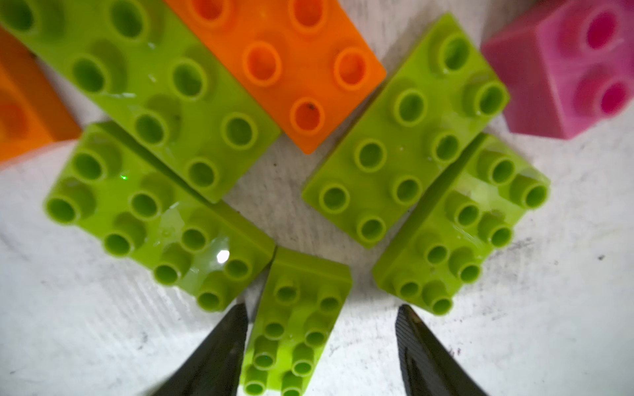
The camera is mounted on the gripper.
Looking at this image, is the pink brick at (560, 56) placed to the right or the left of the green brick at (117, 194)? -> Right.
Given a 52 mm finger opening, is the lime-green studded plastic brick at (445, 94) too wide? Answer yes or no. -> No.
To place the green brick at (117, 194) at the lime-green studded plastic brick at (445, 94), would a person move it down or up in the picture? -> Up.
To bring the pink brick at (560, 56) to the lime-green studded plastic brick at (445, 94), should the robot move it toward the left or the right side of the image? -> Left.
quick one: in the image, would the pink brick at (560, 56) go down or up to get to the green brick at (117, 194)? -> Down.
